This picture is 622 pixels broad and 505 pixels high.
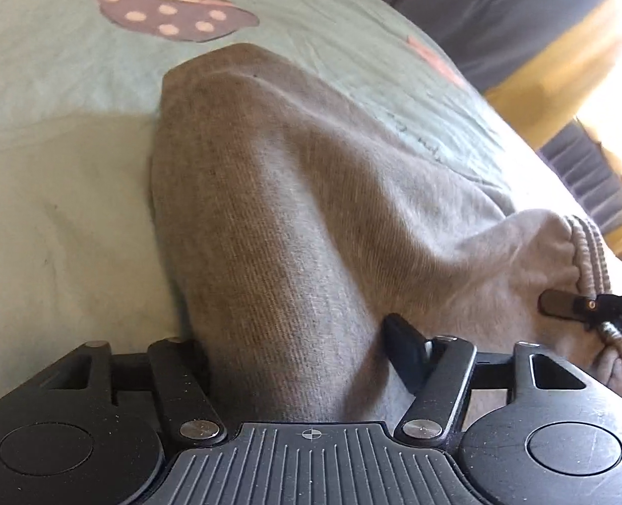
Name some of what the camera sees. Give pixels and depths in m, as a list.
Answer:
- printed spotted mushroom (167, 9): 0.248 m
- ribbed waistband (585, 249): 0.248 m
- grey pants (288, 198): 0.135 m
- pale green bedsheet (7, 98): 0.140 m

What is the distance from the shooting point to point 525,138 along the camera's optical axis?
1.164 metres

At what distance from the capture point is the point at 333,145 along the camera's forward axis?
0.150 metres

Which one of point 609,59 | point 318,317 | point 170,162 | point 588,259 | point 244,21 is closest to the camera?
point 318,317

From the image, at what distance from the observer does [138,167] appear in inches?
6.55

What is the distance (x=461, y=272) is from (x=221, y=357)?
11.7 centimetres

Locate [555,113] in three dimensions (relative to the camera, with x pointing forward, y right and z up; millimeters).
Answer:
(1060, 865, 479)

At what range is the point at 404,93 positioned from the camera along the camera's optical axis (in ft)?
1.223

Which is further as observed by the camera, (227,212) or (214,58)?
(214,58)

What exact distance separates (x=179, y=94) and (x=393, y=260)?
0.379 feet

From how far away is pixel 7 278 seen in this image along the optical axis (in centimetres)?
11.1

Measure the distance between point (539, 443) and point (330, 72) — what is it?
0.334 meters

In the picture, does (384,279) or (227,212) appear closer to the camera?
(227,212)

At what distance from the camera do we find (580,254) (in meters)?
0.247

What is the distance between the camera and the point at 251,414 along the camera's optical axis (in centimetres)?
10.4

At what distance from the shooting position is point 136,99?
188mm

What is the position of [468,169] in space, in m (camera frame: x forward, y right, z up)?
(0.353, 0.159, 0.083)

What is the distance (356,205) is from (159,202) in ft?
0.271
